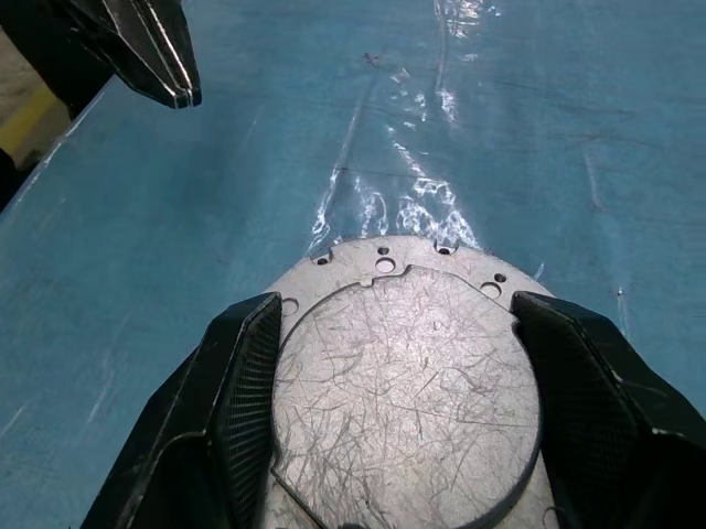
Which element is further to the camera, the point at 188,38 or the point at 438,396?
the point at 188,38

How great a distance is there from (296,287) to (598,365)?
65 mm

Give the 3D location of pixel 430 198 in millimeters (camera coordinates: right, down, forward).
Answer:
(33, -28, 173)

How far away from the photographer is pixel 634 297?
0.149 m

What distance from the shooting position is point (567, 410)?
0.074m

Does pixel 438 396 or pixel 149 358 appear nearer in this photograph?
pixel 438 396

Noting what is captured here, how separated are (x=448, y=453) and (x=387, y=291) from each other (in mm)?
37

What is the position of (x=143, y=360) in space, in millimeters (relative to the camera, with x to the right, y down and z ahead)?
(-67, 30, 142)

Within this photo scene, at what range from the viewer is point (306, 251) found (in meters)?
0.162

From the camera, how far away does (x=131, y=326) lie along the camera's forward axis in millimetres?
148

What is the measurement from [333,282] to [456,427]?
0.140ft

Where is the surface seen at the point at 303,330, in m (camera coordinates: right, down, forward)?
(-0.009, 0.013, 0.094)

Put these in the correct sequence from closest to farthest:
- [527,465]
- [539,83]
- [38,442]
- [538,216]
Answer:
[527,465]
[38,442]
[538,216]
[539,83]

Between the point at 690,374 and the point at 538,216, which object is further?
the point at 538,216

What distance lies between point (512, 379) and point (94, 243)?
157 mm

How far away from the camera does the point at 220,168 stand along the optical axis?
18.4 centimetres

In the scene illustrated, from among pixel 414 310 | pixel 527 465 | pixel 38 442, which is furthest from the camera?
pixel 38 442

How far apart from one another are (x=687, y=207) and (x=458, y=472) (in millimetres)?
159

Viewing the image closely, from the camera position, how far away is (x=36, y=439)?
131 millimetres

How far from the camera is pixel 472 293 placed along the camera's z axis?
99 millimetres

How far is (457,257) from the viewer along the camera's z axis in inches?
4.28

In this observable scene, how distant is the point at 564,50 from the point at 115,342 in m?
0.244

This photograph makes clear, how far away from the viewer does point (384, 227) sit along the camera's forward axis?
16.6 cm
